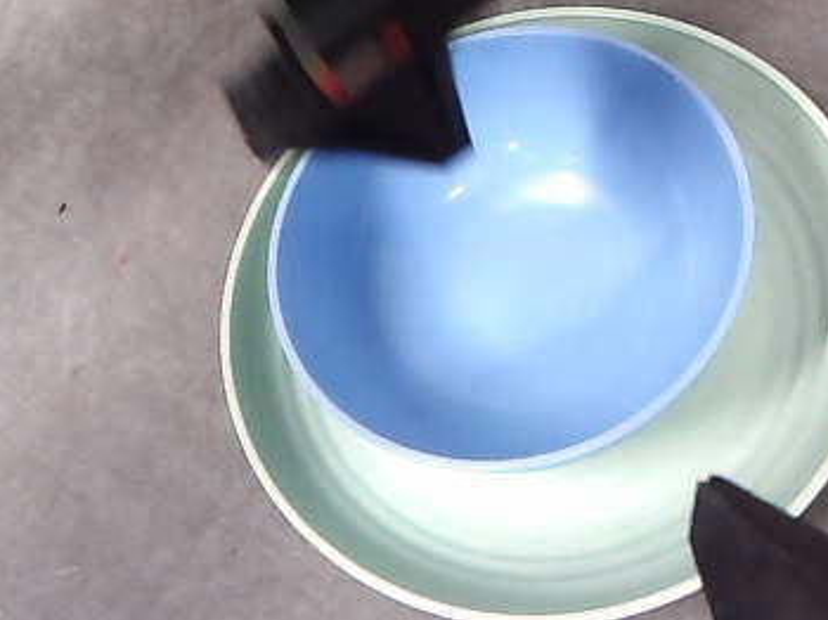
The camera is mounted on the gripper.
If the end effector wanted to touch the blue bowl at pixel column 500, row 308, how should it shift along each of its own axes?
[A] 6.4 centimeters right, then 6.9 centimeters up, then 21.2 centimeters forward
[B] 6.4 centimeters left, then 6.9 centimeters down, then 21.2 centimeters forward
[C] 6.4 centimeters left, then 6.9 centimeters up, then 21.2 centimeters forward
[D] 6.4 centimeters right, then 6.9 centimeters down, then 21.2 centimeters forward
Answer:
[D] 6.4 centimeters right, then 6.9 centimeters down, then 21.2 centimeters forward
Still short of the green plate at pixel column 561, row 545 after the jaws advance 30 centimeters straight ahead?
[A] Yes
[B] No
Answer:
[B] No
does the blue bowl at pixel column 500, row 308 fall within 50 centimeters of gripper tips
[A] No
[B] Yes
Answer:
[B] Yes
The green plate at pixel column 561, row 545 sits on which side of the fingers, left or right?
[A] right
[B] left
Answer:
[A] right
